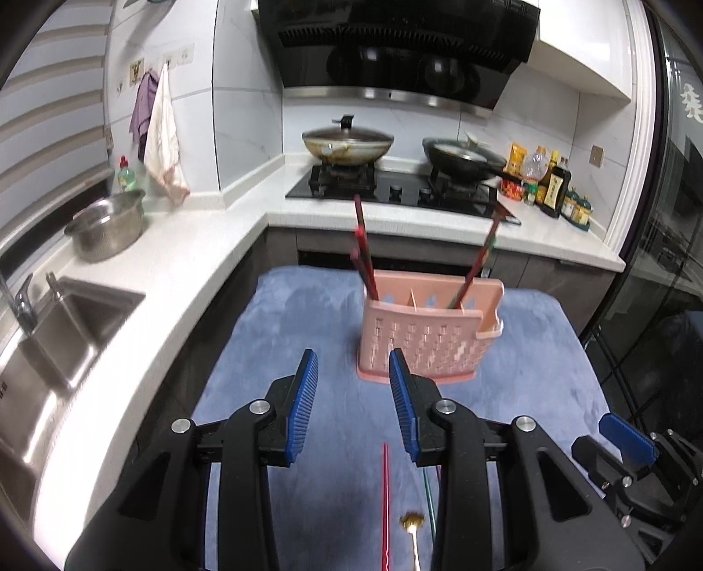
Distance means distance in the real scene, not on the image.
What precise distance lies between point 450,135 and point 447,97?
192 millimetres

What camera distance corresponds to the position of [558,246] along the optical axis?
2.185ft

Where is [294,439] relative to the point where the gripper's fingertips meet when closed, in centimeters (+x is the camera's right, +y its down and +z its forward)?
(-1.7, 1.1, -6.0)

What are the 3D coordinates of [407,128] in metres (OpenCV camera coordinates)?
(0.242, -0.687, 1.027)

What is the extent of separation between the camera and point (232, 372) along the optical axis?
366 mm

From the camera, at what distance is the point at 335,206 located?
28.93 inches

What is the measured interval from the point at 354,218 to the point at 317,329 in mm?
349

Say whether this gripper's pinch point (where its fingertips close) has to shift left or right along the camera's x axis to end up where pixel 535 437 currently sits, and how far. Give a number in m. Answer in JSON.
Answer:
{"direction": "right", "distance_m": 0.052}

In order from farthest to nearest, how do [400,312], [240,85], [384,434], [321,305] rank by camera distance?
1. [240,85]
2. [321,305]
3. [384,434]
4. [400,312]

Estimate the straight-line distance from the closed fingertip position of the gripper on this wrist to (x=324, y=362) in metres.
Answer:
0.28

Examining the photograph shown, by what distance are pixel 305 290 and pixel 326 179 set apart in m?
0.51

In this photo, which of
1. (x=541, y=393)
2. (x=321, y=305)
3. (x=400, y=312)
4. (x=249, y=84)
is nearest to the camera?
(x=400, y=312)

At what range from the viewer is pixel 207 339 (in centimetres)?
46.7

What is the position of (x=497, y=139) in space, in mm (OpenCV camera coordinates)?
(672, -677, 992)

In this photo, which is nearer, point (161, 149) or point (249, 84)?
point (161, 149)

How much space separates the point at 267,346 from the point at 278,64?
103.5 cm

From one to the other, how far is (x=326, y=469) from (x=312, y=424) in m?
0.07

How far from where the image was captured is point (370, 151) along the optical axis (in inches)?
30.85

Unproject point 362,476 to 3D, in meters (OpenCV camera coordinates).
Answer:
(0.012, 0.227, 0.262)

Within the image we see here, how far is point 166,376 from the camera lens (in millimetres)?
336

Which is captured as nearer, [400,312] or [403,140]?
[400,312]

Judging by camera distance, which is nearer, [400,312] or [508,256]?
[400,312]

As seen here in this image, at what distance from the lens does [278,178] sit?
95.3 centimetres

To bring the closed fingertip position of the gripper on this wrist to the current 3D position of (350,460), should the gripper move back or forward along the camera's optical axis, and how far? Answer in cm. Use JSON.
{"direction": "forward", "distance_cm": 14.9}

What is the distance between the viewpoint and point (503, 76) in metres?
0.67

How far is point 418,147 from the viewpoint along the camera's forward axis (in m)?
1.08

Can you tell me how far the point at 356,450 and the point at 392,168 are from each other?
3.672ft
